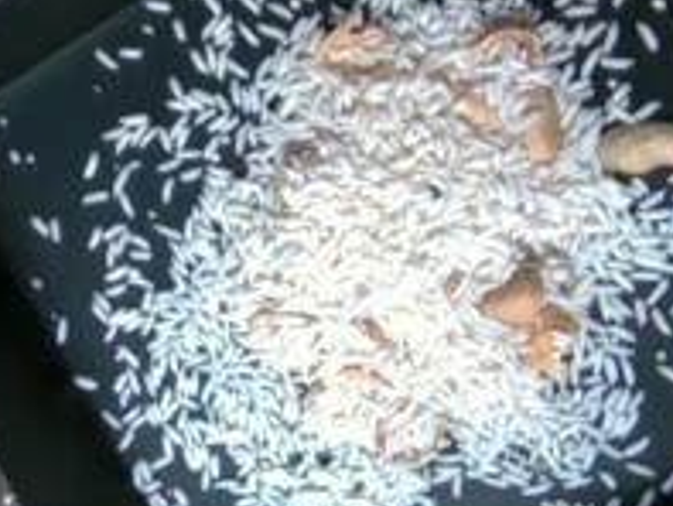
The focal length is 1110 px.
### Estimate the camera's range to the spot at (56, 25).
[a] 26 cm
[b] 7 cm
[c] 16 cm
[d] 11 cm
[a] 26 cm

### Depth estimate for the spot at (63, 364), please.
[a] 43 cm
[b] 27 cm
[b] 27 cm

### Determine whether the spot at (11, 169) is positioned at a distance of less than 40 cm from the camera.
[a] Yes
[b] No
[a] Yes

### Depth reading at the spot at (449, 466)?
[a] 27 cm
[b] 39 cm
[a] 27 cm

### Give the depth of the spot at (298, 193) relative to the camera.
[a] 14 cm
[b] 26 cm
[c] 49 cm
[b] 26 cm

### Range to the spot at (182, 179)?
[a] 46 cm
[b] 26 cm
[b] 26 cm

### Give the depth of the spot at (80, 350) relative to the camera.
[a] 12 cm
[b] 18 cm
[c] 27 cm
[c] 27 cm

